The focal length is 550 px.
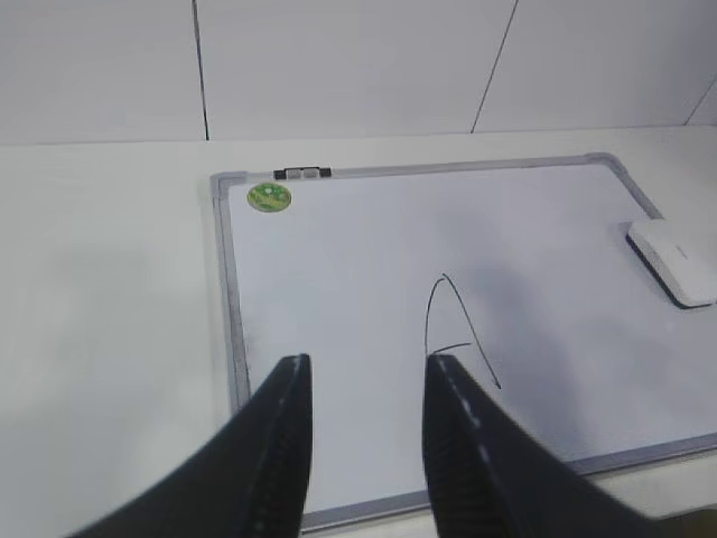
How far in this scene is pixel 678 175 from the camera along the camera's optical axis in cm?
86.0

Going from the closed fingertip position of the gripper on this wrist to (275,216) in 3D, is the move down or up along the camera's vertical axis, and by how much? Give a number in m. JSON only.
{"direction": "up", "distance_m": 0.077}

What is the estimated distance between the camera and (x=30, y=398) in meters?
0.500

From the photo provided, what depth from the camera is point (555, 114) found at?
87.3 centimetres

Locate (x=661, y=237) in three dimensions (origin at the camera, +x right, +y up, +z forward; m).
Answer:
(0.389, 0.017, 0.714)

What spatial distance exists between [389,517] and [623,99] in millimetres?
733

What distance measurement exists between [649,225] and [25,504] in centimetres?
74.3

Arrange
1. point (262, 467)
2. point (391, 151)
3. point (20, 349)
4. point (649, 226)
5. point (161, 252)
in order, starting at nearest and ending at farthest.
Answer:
point (262, 467), point (20, 349), point (161, 252), point (649, 226), point (391, 151)

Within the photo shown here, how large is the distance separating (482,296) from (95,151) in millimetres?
528

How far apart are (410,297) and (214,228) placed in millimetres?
249

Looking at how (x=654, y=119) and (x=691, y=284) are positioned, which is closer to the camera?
(x=691, y=284)

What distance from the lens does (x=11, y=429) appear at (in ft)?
1.571

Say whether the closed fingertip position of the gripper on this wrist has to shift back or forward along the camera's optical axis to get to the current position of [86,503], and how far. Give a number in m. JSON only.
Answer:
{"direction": "forward", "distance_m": 0.328}

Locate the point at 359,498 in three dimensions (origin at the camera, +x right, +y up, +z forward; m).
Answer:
(0.000, -0.211, 0.473)

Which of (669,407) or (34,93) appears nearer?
(669,407)

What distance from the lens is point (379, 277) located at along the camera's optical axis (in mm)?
636

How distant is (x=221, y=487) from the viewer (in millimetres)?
70

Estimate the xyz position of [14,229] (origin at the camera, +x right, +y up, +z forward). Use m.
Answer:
(-0.387, 0.024, 0.625)

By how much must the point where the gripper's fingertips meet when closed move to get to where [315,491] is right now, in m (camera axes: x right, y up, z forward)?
(-0.039, -0.169, 0.351)

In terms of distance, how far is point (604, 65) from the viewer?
82.0 cm

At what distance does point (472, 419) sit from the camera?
0.292 feet

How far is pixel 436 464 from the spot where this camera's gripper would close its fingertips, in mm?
20

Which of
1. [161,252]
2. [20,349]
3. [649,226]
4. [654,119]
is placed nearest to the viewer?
[20,349]

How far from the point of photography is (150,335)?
55.8 centimetres

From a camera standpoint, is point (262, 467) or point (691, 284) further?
point (691, 284)

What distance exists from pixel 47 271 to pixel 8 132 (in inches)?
9.01

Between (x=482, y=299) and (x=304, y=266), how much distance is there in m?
0.208
